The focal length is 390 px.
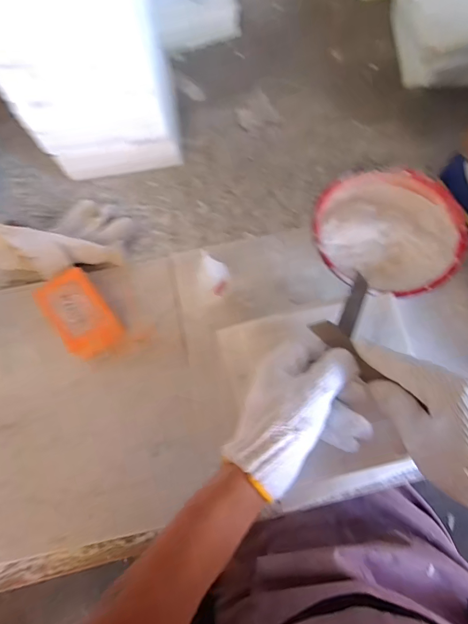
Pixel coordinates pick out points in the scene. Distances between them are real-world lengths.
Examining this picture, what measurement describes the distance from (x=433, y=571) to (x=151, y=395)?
36.8 centimetres

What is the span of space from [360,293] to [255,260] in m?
0.18

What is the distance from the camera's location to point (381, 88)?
590mm

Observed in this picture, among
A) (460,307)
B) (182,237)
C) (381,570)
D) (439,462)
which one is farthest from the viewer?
(182,237)

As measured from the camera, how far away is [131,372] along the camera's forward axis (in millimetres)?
447

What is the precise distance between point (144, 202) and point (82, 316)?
7.13 inches

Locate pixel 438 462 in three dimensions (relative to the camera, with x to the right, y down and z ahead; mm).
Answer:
(142, 104, 251)

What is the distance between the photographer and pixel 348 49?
0.62 metres

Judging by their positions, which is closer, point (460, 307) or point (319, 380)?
point (319, 380)

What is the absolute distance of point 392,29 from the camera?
0.62 metres

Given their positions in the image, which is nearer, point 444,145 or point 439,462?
point 439,462

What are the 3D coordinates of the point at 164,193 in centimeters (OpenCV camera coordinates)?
(-9.0, -15.5, 54.7)

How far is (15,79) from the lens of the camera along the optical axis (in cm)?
42.7

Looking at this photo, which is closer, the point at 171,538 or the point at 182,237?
the point at 171,538

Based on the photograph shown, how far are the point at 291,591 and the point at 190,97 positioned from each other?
647mm

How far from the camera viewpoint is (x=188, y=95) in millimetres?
608

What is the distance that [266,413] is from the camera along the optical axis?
264 millimetres

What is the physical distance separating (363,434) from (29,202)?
526mm

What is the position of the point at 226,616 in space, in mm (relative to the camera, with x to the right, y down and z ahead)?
(-7, 311, 375)

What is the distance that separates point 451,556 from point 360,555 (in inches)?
5.28

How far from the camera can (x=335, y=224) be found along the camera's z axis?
1.481ft

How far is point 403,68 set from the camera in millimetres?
592

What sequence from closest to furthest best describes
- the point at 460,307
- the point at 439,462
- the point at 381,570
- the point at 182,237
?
the point at 439,462
the point at 381,570
the point at 460,307
the point at 182,237
